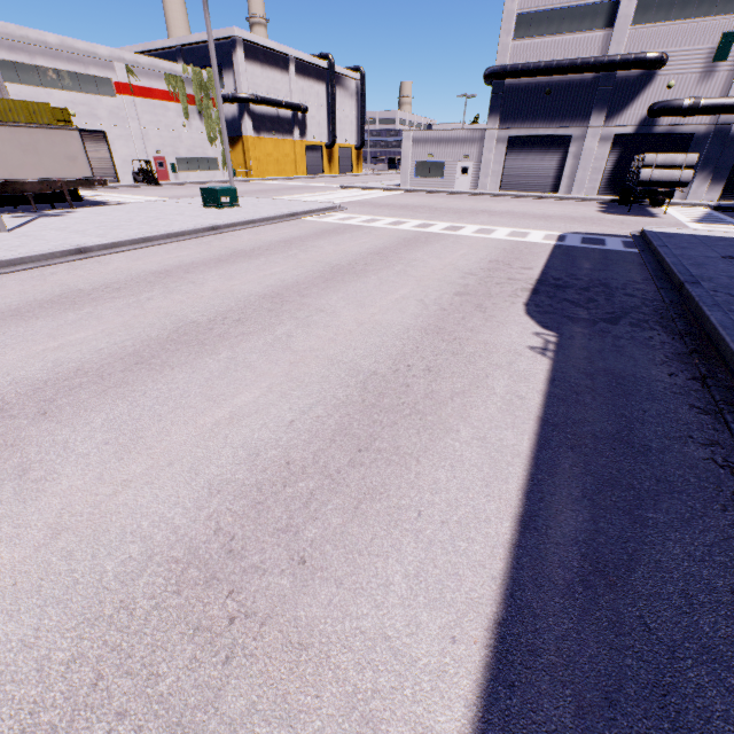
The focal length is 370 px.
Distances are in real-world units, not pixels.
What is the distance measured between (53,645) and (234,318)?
5406 mm

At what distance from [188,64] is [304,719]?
6726 centimetres

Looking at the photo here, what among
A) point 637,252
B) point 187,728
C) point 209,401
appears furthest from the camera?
point 637,252

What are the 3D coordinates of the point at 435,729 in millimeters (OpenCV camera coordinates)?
(364, 1938, 1959)

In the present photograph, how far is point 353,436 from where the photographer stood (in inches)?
159

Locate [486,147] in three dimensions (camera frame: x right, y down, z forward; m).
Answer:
(10.75, -19.69, 32.91)

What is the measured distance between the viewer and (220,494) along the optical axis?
330cm

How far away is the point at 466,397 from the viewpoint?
15.5ft

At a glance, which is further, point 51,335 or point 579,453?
point 51,335

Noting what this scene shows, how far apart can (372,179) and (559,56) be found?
32.9m

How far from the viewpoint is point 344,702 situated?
2.05 meters

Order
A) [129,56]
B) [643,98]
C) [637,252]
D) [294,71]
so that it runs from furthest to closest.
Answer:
[294,71] → [129,56] → [643,98] → [637,252]

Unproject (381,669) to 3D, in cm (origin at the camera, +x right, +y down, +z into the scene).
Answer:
(9, 180, 219)

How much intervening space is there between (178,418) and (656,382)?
6298mm

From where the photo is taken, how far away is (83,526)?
3000 mm

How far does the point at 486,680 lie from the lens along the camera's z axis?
84.6 inches

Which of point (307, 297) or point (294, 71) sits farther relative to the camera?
point (294, 71)

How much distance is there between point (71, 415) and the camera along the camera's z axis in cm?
428

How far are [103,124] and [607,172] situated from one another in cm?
4509

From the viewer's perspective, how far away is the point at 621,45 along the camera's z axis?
86.6 ft

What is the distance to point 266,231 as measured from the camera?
604 inches

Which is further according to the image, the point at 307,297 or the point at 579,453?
the point at 307,297

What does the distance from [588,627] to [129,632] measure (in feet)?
9.74
